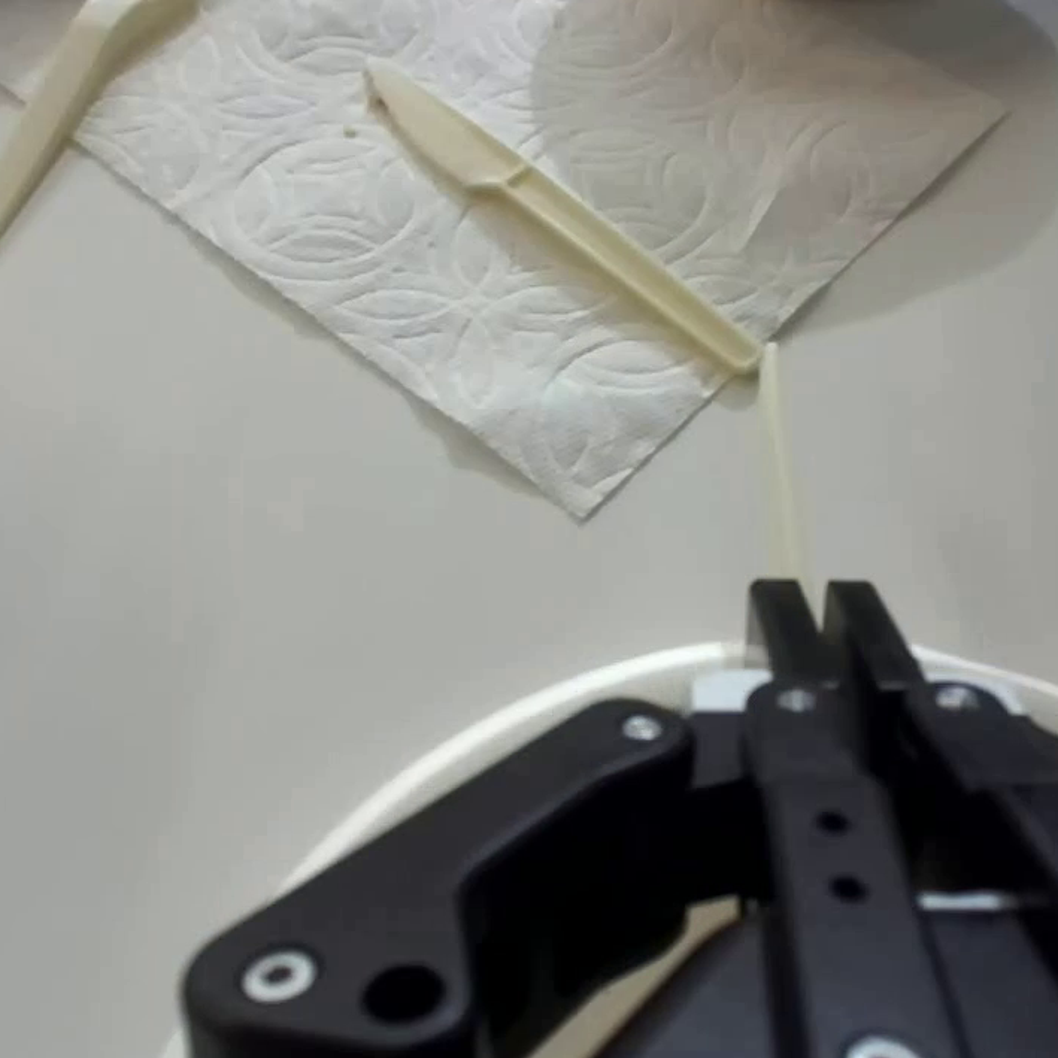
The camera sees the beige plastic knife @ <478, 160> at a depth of 0.282 metres.
